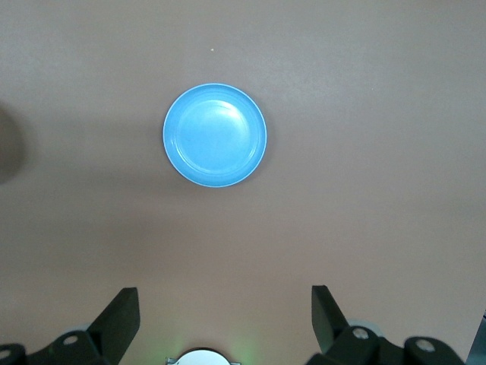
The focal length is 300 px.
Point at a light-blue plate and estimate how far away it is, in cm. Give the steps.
Position in the image: (215, 129)
Edges: (162, 135), (266, 135)
Size in the image = 266 − 162 = 104 px
Real size ≈ 19.7 cm
Depth = focal length × real size / size in the image = 300 × 19.7 / 104 = 56.8 cm
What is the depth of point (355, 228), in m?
0.638
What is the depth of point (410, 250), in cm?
65.7
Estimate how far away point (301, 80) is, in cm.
55.2
